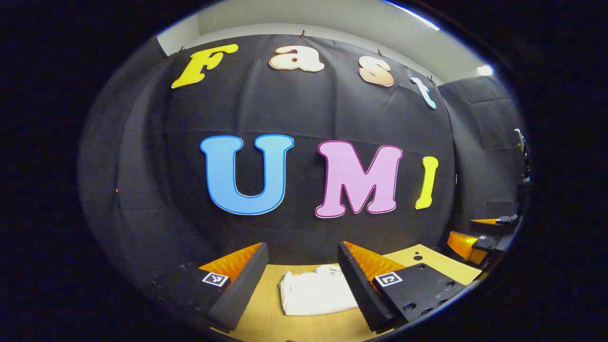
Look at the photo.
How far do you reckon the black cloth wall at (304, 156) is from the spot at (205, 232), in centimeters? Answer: 54.7
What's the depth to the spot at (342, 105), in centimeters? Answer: 49.8
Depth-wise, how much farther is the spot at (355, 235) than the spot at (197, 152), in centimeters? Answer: 8.4
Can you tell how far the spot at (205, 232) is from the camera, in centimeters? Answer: 50.3
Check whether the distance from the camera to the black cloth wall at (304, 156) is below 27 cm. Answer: No.
